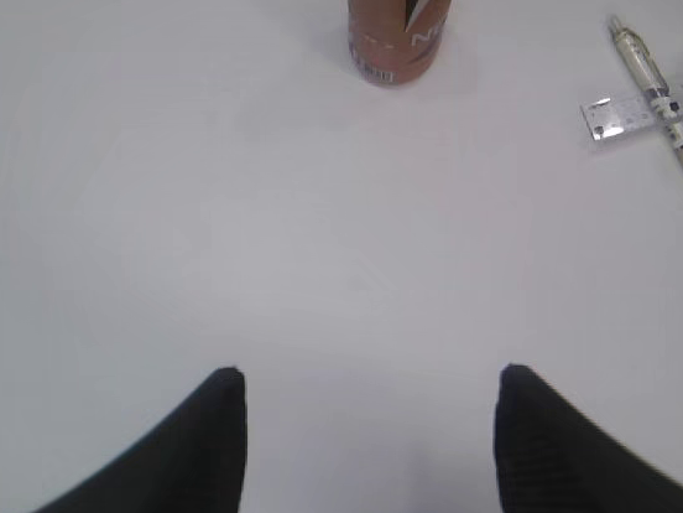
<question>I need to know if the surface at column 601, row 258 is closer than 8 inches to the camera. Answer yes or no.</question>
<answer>no</answer>
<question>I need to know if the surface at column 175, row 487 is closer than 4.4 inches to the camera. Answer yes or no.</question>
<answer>yes</answer>
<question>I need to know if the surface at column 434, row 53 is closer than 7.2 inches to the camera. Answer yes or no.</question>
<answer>no</answer>
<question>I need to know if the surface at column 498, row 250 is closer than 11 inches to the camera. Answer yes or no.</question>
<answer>no</answer>
